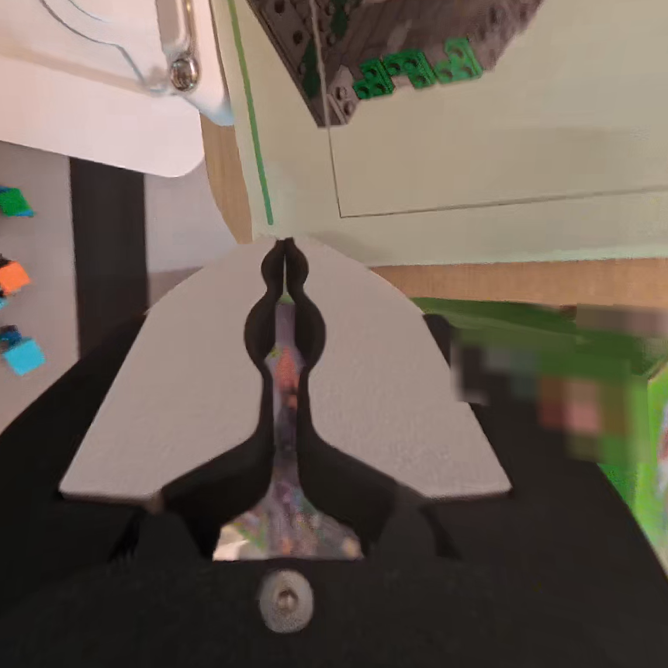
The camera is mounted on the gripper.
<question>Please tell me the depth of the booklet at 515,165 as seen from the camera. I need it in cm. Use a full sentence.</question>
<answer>The camera sees the booklet at 515,165 at a depth of 12.1cm.</answer>
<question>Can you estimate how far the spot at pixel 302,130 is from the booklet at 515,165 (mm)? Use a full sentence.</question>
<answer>Measured in 3D, the distance from the booklet at 515,165 to the spot at pixel 302,130 is 61mm.</answer>
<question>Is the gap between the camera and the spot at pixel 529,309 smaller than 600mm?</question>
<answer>Yes</answer>
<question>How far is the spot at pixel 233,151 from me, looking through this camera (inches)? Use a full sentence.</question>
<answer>From the lens, the spot at pixel 233,151 is about 6.3in away.</answer>
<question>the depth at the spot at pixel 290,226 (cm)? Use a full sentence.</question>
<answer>Measured from the camera, the spot at pixel 290,226 is 15.0cm away.</answer>
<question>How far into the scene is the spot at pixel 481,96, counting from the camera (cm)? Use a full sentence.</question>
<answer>Measured from the camera, the spot at pixel 481,96 is 11.7cm away.</answer>
